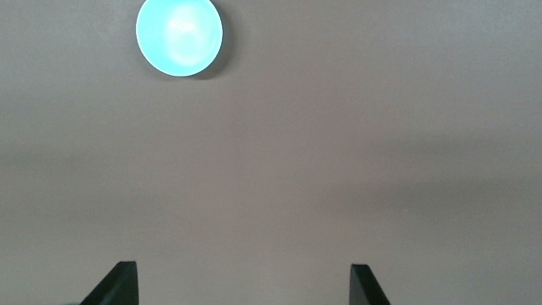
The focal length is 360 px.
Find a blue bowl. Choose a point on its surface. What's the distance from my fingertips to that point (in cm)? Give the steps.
Where the fingertips would meet: at (247, 272), depth: about 16.4 cm
Blue bowl: at (180, 33), depth: about 53.6 cm
Forward = object depth - fingertip depth = 53.6 - 16.4 = 37.2 cm
Right of the fingertips: about -12.4 cm
Down from the fingertips: about -22.0 cm
Total distance = sqrt(forward^2 + right^2 + down^2) = sqrt(37.2^2 + (-12.4)^2 + (-22.0)^2) = 45.0 cm
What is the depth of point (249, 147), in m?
0.572
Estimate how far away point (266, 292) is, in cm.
62.6
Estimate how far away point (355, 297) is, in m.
0.139
